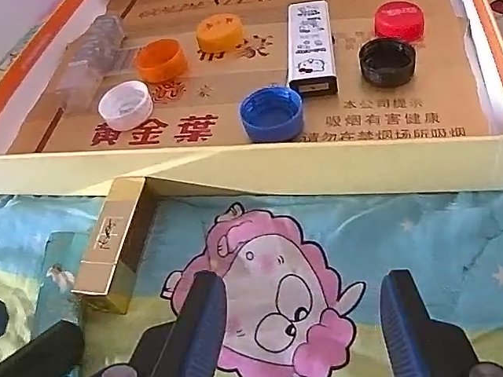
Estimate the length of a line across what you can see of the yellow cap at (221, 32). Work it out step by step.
Physical size ≈ 3.0 cm
Opposite edges: (196, 40), (242, 26)
Size in pixels = √((242 - 196)² + (40 - 26)²) = 48 px
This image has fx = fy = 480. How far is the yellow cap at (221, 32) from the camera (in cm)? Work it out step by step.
Distance = focal length × physical size / size in pixels = 480 × 3.0 / 48 = 30.0 cm
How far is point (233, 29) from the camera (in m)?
0.287
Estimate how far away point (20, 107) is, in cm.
28.2
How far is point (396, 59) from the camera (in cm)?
25.1
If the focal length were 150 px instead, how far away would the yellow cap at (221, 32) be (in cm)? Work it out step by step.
Distance = focal length × physical size / size in pixels = 150 × 3.0 / 48 = 9.4 cm
